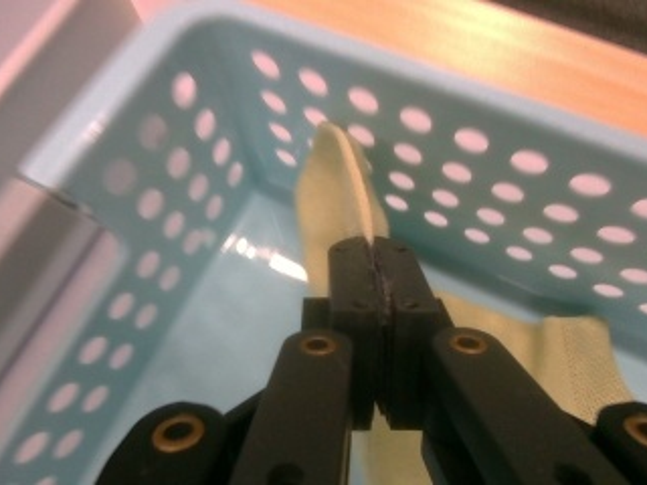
Query: Which object, the spot at pixel (360,330) or the spot at pixel (31,164), has more distance to the camera?
Result: the spot at pixel (31,164)
Query: Estimate how far the spot at pixel (219,403) lies from the spot at pixel (504,332) in the physical scene.
Result: approx. 10.5 centimetres
Query: If you measured straight from the spot at pixel (213,160) to the spot at pixel (225,116) with a ruler, what would you get?
Result: approx. 1.6 centimetres
Query: Of the spot at pixel (504,332) and the spot at pixel (13,223), which lies nearer to the camera?
Result: the spot at pixel (13,223)
Query: Give an estimate of the distance between the spot at pixel (360,330) and the spot at pixel (31,164).
Result: approx. 8.4 centimetres
